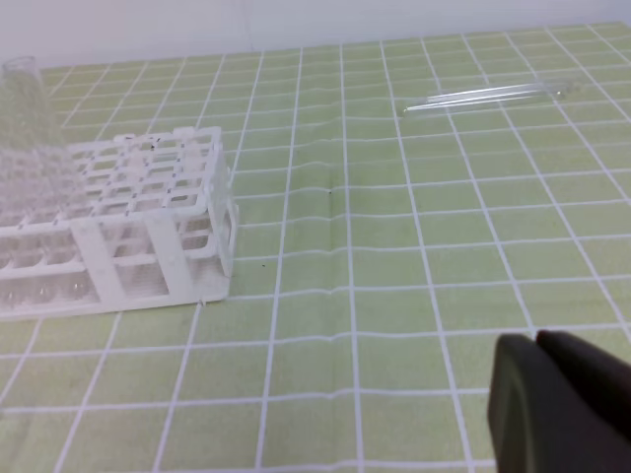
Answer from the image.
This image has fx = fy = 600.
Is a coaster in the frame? Nope.
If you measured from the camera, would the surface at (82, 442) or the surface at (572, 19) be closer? The surface at (82, 442).
